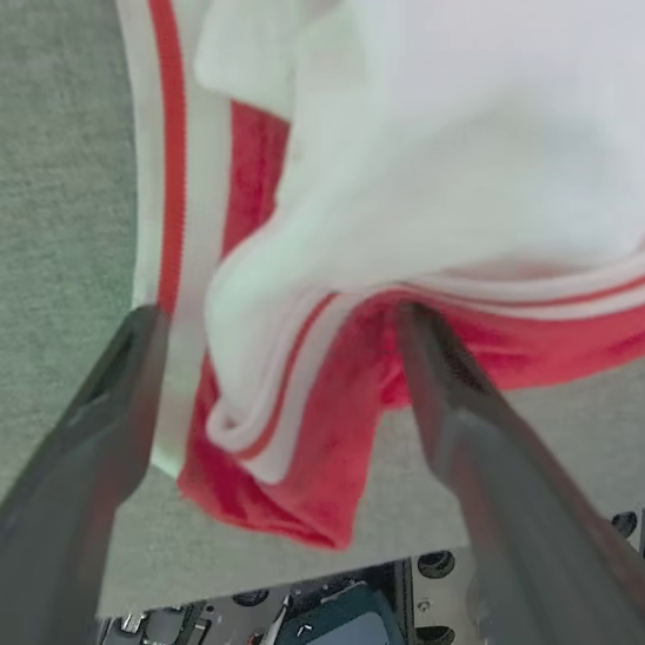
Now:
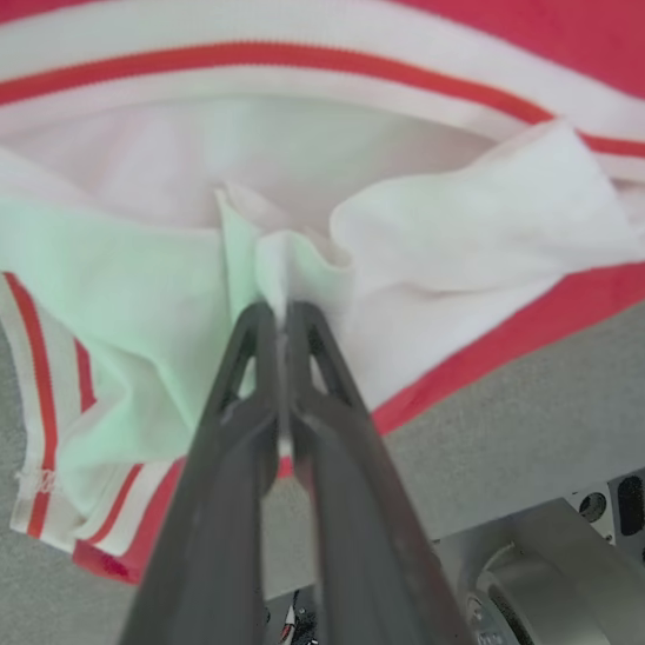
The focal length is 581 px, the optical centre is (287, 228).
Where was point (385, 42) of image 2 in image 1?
out of view
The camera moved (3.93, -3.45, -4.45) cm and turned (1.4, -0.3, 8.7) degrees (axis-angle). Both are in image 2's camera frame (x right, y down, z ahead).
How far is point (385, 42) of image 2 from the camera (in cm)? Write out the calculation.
Same point in image 1: out of view, so can't triangulate
Estimated depth ≈ 11.0 cm
